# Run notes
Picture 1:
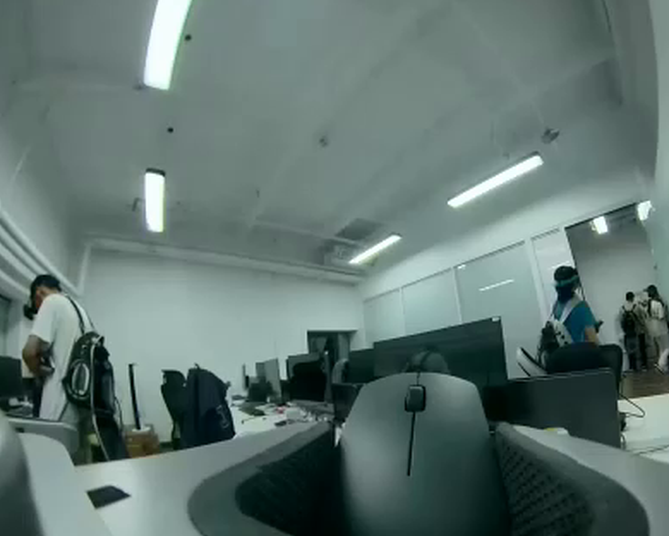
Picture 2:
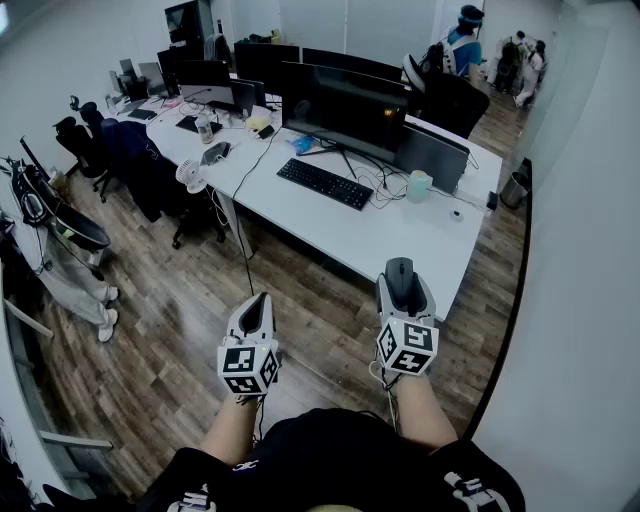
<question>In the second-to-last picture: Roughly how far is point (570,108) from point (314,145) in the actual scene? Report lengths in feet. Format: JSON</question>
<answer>{"estimate_ft": 12.3}</answer>
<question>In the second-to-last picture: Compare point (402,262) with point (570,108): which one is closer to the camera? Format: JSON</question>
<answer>{"estimate": "point (570,108)"}</answer>
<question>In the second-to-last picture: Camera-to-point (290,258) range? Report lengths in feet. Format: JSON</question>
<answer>{"estimate_ft": 20.0}</answer>
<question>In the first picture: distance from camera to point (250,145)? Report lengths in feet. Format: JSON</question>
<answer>{"estimate_ft": 11.8}</answer>
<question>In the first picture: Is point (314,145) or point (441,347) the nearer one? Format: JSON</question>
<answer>{"estimate": "point (441,347)"}</answer>
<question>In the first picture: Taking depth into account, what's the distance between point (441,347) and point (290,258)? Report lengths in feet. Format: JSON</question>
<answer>{"estimate_ft": 17.8}</answer>
